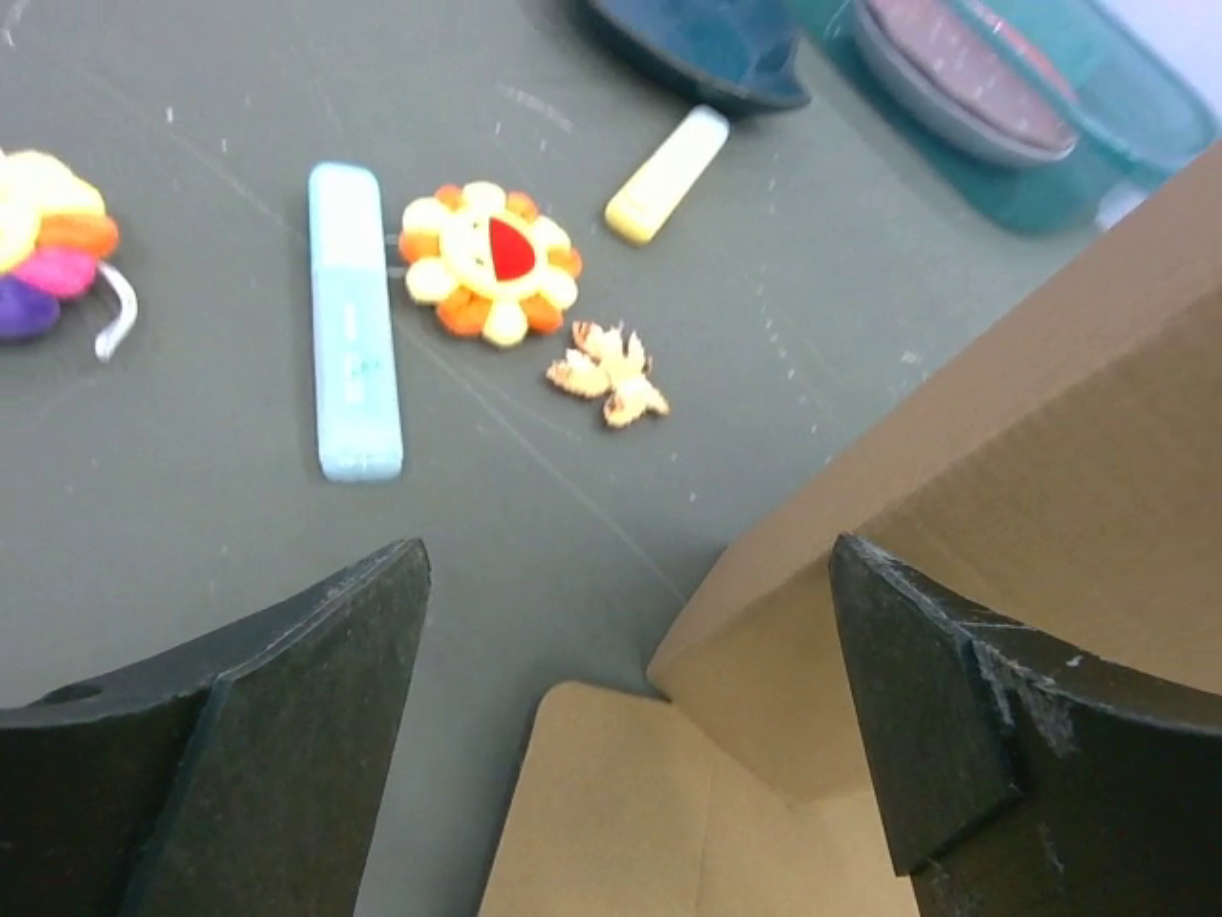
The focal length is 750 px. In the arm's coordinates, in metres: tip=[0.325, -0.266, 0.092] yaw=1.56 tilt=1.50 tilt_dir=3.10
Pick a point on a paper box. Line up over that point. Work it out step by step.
Paper box: at (1045, 472)
Spot straight below the gripper: (516, 682)
Error right in the image ≈ 0.056 m
Error up in the image ≈ 0.001 m
Image right, in the arm's axes = (cos(yaw), sin(yaw)) = (cos(1.56), sin(1.56)) = (0.011, 1.000)
Image up, in the arm's axes = (-sin(yaw), cos(yaw)) = (-1.000, 0.011)
Move = error right * image right + error up * image up = 0.056 * (0.011, 1.000) + 0.001 * (-1.000, 0.011) = (0.000, 0.056) m
Target = tip + move = (0.325, -0.266) + (0.000, 0.056) = (0.325, -0.210) m
Distance to move = sqrt(0.000^2 + 0.056^2) = 0.056 m
Lined up before the move (within 0.02 m)? 0.056 >= 0.02, so no
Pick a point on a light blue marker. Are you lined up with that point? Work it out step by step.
Light blue marker: at (354, 339)
Spot straight below the gripper: (516, 682)
Error right in the image ≈ -0.065 m
Error up in the image ≈ 0.091 m
Image right, in the arm's axes = (cos(yaw), sin(yaw)) = (cos(1.56), sin(1.56)) = (0.011, 1.000)
Image up, in the arm's axes = (-sin(yaw), cos(yaw)) = (-1.000, 0.011)
Move = error right * image right + error up * image up = -0.065 * (0.011, 1.000) + 0.091 * (-1.000, 0.011) = (-0.092, -0.064) m
Target = tip + move = (0.325, -0.266) + (-0.092, -0.064) = (0.233, -0.330) m
Distance to move = sqrt((-0.092)^2 + (-0.064)^2) = 0.112 m
Lined up (within 0.02 m)? 0.112 >= 0.02, so no
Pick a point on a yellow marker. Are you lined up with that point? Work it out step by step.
Yellow marker: at (642, 205)
Spot straight below the gripper: (516, 682)
Error right in the image ≈ 0.031 m
Error up in the image ≈ 0.207 m
Image right, in the arm's axes = (cos(yaw), sin(yaw)) = (cos(1.56), sin(1.56)) = (0.011, 1.000)
Image up, in the arm's axes = (-sin(yaw), cos(yaw)) = (-1.000, 0.011)
Move = error right * image right + error up * image up = 0.031 * (0.011, 1.000) + 0.207 * (-1.000, 0.011) = (-0.207, 0.033) m
Target = tip + move = (0.325, -0.266) + (-0.207, 0.033) = (0.118, -0.233) m
Distance to move = sqrt((-0.207)^2 + 0.033^2) = 0.210 m
Lined up (within 0.02 m)? 0.210 >= 0.02, so no
